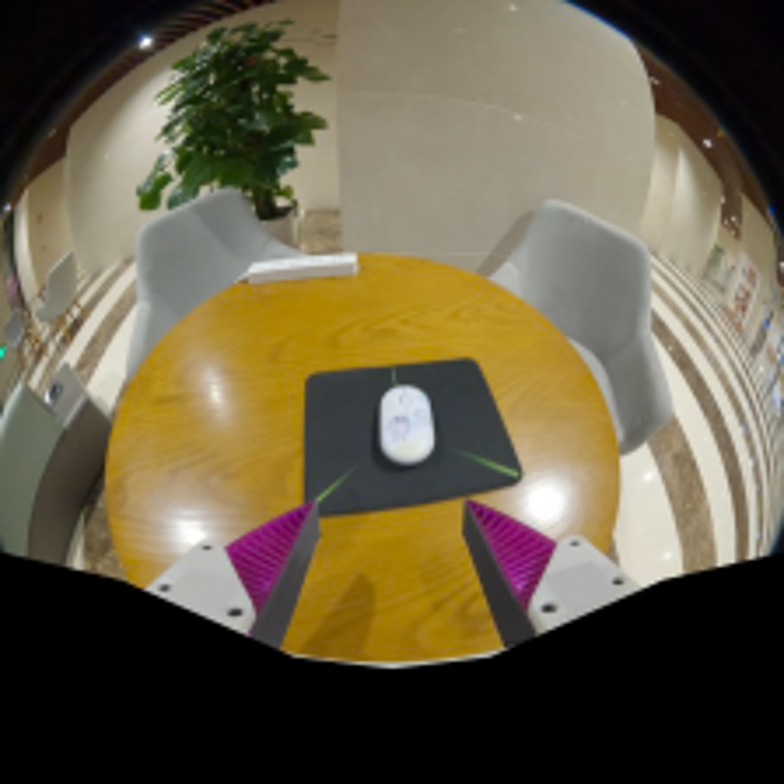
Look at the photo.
how wide would u say the white mouse is
Round it.
2 inches
Give me the depth of the white mouse. Round it.
13 inches
